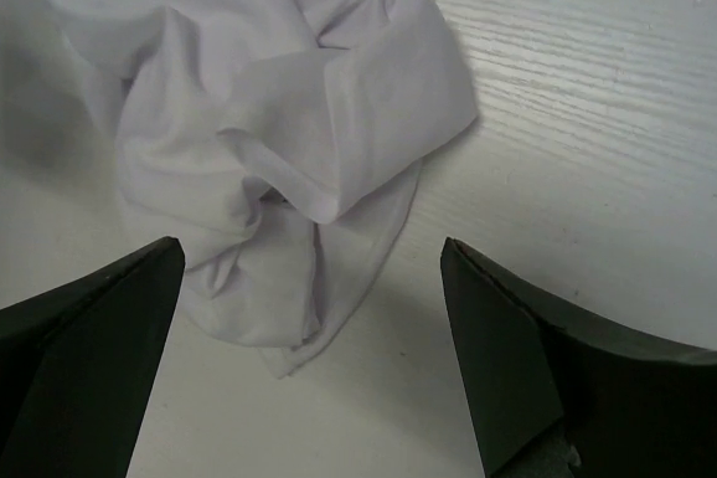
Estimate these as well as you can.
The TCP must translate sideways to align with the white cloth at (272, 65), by 19 mm to the left.
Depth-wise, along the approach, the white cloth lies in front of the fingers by 88 mm.
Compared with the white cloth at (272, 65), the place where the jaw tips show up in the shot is lower.
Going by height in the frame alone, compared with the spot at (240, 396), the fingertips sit higher.
